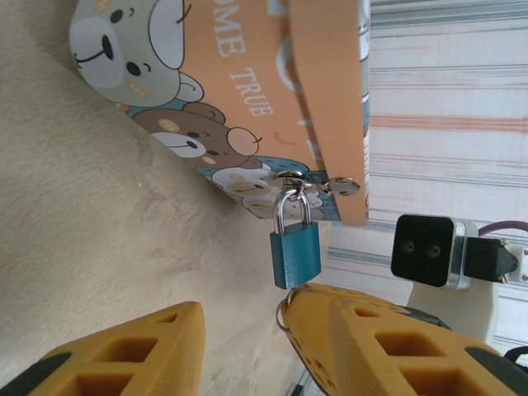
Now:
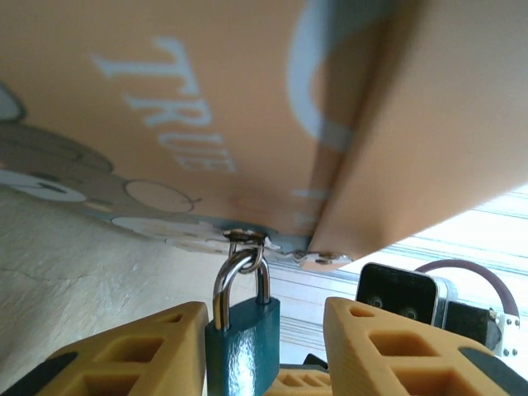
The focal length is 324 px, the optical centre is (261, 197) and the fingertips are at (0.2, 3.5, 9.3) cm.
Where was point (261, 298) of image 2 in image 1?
[304, 220]
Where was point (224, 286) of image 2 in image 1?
[279, 209]
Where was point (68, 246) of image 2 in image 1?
[189, 193]
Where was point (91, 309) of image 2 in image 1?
[201, 239]
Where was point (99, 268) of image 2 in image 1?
[204, 212]
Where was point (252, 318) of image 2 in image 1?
[298, 230]
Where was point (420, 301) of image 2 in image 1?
[442, 238]
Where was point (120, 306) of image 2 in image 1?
[216, 244]
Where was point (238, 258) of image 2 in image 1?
[287, 190]
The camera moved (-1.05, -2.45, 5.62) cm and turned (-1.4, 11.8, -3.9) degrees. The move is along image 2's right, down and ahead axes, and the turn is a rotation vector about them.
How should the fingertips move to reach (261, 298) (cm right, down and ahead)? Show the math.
Same point in image 1: (304, 220)
Lens distortion: small
Without the rotation = (304, 220) rotated by (1.4, -11.8, 3.9) degrees = (236, 213)
Parallax in y = 213 − 298 = -85 px
Pixels from centre = 213 − 197 = 16 px
Depth = (focal length × move down − pixels from centre × move ahead) / parallax = (324 × (-2.45) − 16 × 5.62) / (-85) = (-793.8 − 89.92) / (-85) = -883.72 / (-85) = 10.4 cm
Right of the camera = (x − centre x) × depth / focal length = (261 − 261) × 10.4 / 324 = 0.0 cm
Down from the camera = (y − centre y) × depth / focal length = (298 − 197) × 10.4 / 324 = 3.2 cm
From the fingertips = (right, down, depth) − fingertips = (0.0, 3.2, 10.4) − (0.2, 3.5, 9.3) = (-0.2, -0.3, 1.1) cm
Between the fingers? maybe
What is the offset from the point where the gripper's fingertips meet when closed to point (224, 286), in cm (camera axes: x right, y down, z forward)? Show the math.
Same point in image 1: (279, 209)
Lens distortion: small
Without the rotation = (279, 209) rotated by (1.4, -11.8, 3.9) degrees = (211, 200)
Parallax in y = 200 − 286 = -86 px
Pixels from centre = 200 − 197 = 3 px
Depth = (focal length × move down − pixels from centre × move ahead) / parallax = (324 × (-2.45) − 3 × 5.62) / (-86) = (-793.8 − 16.86) / (-86) = -810.66 / (-86) = 9.4 cm
Right of the camera = (x − centre x) × depth / focal length = (224 − 261) × 9.4 / 324 = -1.1 cm
Down from the camera = (y − centre y) × depth / focal length = (286 − 197) × 9.4 / 324 = 2.6 cm
From the fingertips = (right, down, depth) − fingertips = (-1.1, 2.6, 9.4) − (0.2, 3.5, 9.3) = (-1.3, -0.9, 0.1) cm
Between the fingers? yes
